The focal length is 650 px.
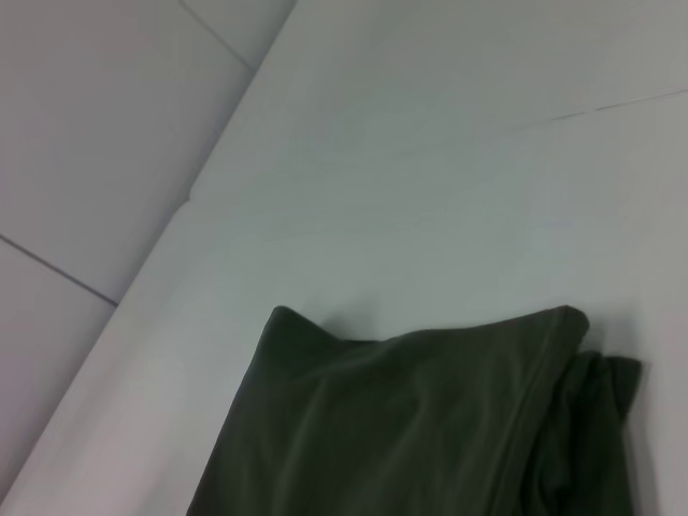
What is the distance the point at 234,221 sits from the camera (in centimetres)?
70.4

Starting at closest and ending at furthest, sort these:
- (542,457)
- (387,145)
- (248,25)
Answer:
(542,457)
(387,145)
(248,25)

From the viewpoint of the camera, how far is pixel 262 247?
0.622 m

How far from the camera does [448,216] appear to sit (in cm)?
44.6

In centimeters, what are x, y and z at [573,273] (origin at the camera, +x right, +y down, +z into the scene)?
(11.7, 0.7, 34.3)

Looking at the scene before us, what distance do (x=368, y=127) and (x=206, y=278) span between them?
0.227 metres

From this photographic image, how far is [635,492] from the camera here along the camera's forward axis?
10.30 inches

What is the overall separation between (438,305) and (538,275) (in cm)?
6.7

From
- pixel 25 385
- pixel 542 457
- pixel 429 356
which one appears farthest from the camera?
pixel 25 385

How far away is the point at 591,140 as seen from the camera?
0.392 meters

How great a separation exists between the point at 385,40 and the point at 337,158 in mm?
162

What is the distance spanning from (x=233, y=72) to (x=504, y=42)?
53.6cm

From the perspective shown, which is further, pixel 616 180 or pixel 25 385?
pixel 25 385

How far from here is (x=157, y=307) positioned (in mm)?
722

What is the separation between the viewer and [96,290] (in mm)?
826

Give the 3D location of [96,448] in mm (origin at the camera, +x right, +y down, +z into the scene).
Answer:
(-244, 181, 633)

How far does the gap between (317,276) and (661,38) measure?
11.32 inches

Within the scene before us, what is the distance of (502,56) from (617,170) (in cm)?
18.7

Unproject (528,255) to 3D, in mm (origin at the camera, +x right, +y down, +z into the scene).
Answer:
(102, -3, 373)

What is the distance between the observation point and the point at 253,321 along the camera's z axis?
54.9 centimetres

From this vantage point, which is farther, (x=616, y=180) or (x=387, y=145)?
(x=387, y=145)

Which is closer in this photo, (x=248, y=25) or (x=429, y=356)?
(x=429, y=356)

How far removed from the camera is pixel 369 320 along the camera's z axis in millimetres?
442
